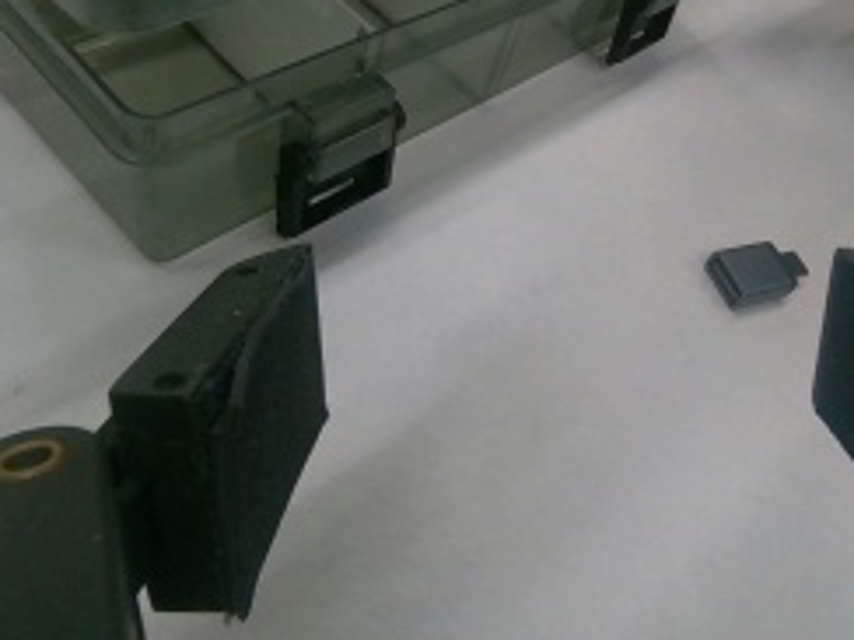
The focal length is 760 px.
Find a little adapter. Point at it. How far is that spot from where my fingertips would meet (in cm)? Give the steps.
Where the fingertips would meet: pixel (561, 300), depth ≈ 11.2 cm
Little adapter: pixel (757, 278), depth ≈ 18.7 cm
Ahead = object depth - fingertip depth = 18.7 - 11.2 = 7.5 cm
Right of the fingertips ≈ 5.5 cm
Down from the fingertips ≈ -0.4 cm
Distance = √(ahead² + right² + down²) = √(7.5² + 5.5² + (-0.4)²) = 9.3 cm
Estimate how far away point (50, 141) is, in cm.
15.3
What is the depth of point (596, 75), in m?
0.227
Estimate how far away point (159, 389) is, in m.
0.063
